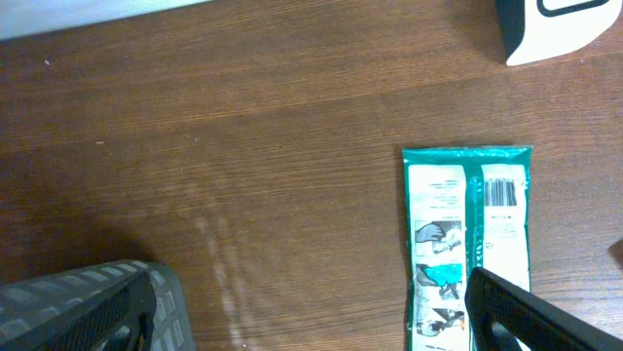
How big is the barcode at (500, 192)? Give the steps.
True span ≈ 3.2 cm
Opposite edges: (485, 192), (514, 192)
Span in the image = 514 - 485 = 29 px
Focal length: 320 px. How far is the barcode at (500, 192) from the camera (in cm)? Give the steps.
Depth = focal length * true span / span in the image = 320 * 3.2 / 29 = 35.3 cm
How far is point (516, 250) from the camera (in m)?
0.346
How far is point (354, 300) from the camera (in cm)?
36.9
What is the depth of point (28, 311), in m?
0.203
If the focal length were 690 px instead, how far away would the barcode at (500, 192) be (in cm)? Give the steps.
Depth = focal length * true span / span in the image = 690 * 3.2 / 29 = 76.1 cm
